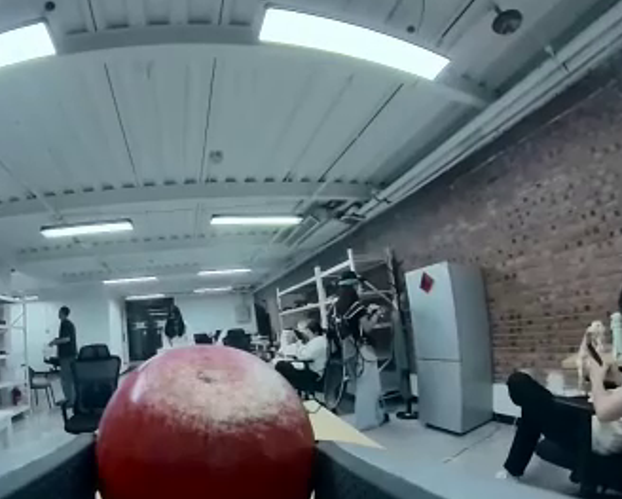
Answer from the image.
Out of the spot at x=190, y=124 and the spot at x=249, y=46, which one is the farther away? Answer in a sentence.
As for the spot at x=190, y=124 and the spot at x=249, y=46, the farther away is the spot at x=190, y=124.
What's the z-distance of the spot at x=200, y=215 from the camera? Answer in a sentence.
From the lens, the spot at x=200, y=215 is about 3.85 metres away.
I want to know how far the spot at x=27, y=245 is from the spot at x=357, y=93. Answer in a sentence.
The distance from the spot at x=27, y=245 to the spot at x=357, y=93 is 4.90 metres.
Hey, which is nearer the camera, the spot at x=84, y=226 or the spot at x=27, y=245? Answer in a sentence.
Checking the spot at x=84, y=226 against the spot at x=27, y=245, the one with less depth is the spot at x=84, y=226.
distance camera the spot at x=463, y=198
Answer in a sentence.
Along the camera's viewing axis, the spot at x=463, y=198 is 3.00 metres out.
